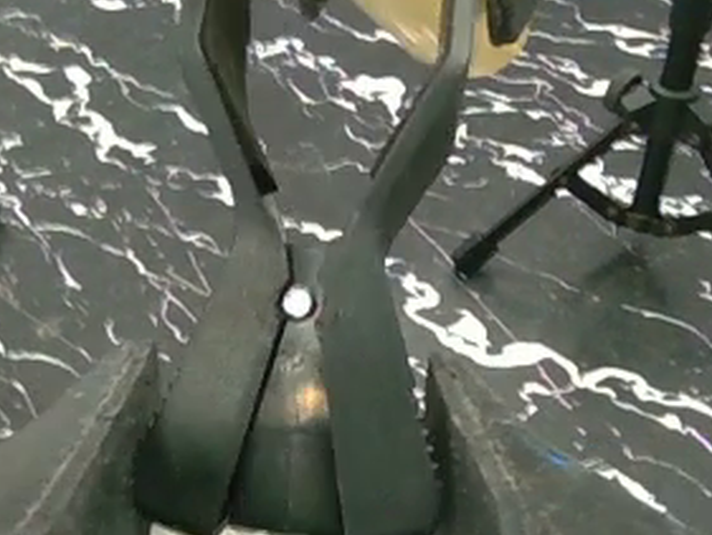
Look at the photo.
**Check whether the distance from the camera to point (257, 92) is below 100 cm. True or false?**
True

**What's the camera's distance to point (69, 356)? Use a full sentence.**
Measured from the camera, point (69, 356) is 46.7 cm away.

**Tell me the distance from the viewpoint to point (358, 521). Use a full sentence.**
Point (358, 521) has a depth from the camera of 11.4 cm.

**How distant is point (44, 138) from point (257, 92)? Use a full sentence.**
The Euclidean distance from point (257, 92) to point (44, 138) measures 13.2 cm.

